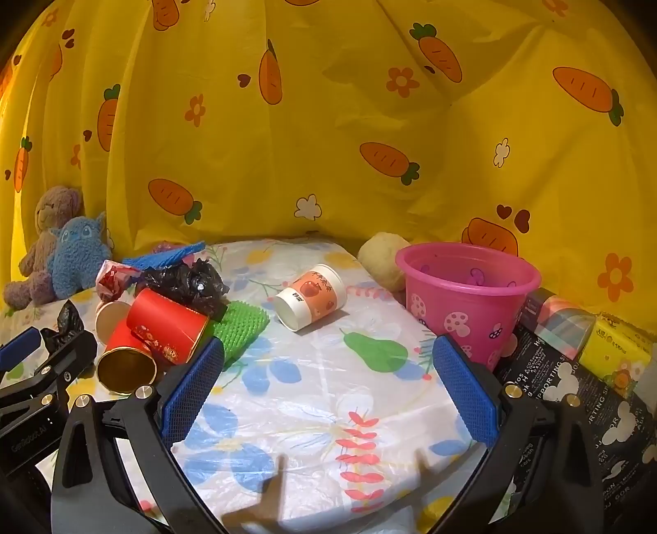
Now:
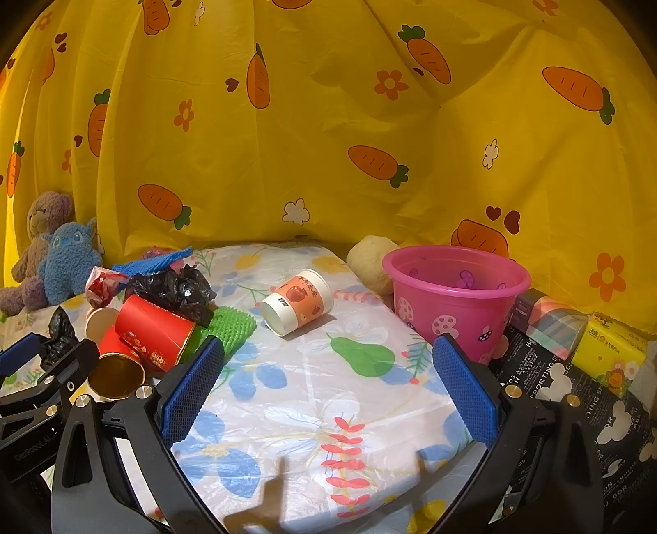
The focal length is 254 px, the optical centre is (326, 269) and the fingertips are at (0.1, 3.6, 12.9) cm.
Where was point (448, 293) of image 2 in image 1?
[460, 290]
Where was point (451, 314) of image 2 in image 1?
[462, 311]
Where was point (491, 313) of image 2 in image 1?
[501, 311]
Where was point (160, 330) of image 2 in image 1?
[173, 323]
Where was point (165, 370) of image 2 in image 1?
[177, 364]
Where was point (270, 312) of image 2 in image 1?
[284, 307]
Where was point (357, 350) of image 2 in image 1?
[371, 345]
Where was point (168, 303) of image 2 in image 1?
[181, 297]
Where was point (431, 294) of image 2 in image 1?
[443, 290]
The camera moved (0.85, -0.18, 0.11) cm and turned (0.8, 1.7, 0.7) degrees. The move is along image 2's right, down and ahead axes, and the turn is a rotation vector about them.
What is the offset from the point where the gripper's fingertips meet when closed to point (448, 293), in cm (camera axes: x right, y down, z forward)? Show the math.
Same point in image 1: (460, 290)
Lens distortion: too large to triangulate
Estimated depth ≈ 26.0 cm
Right of the camera ≈ 13.6 cm
Down from the camera ≈ 2.7 cm
From the fingertips = (right, down, depth) - fingertips = (13.6, 2.7, 26.0) - (0.1, 3.6, 12.9) = (13.5, -0.9, 13.1) cm
Would closing now pinch that exact spot? no
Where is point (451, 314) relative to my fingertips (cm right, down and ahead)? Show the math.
Same point in image 1: (462, 311)
Lens distortion: too large to triangulate
Estimated depth ≈ 28.2 cm
Right of the camera ≈ 15.3 cm
Down from the camera ≈ 5.6 cm
From the fingertips = (right, down, depth) - fingertips = (15.3, 5.6, 28.2) - (0.1, 3.6, 12.9) = (15.2, 2.0, 15.3) cm
Would closing now pinch that exact spot? no
